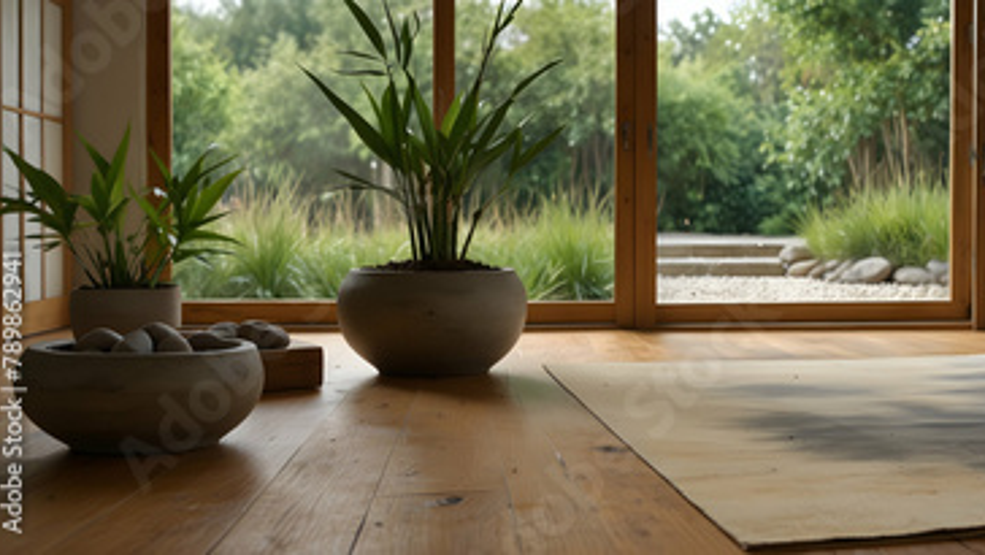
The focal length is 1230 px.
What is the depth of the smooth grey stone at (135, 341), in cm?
184.2
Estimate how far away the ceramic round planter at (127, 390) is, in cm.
179.7
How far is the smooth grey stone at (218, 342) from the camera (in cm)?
201.8
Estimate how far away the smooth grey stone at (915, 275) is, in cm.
503.9
